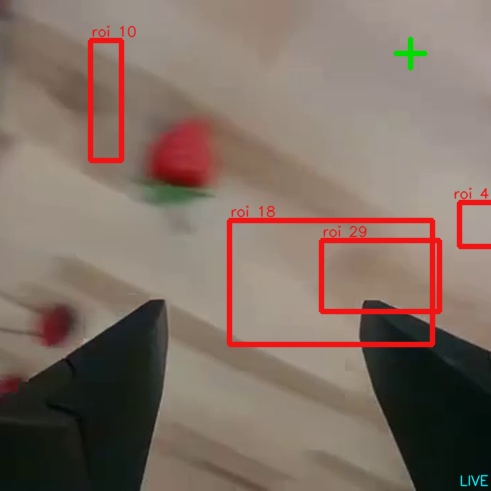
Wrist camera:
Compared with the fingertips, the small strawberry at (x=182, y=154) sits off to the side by 3.4 cm left.
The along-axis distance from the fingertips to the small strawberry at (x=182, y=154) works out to 10.2 cm.
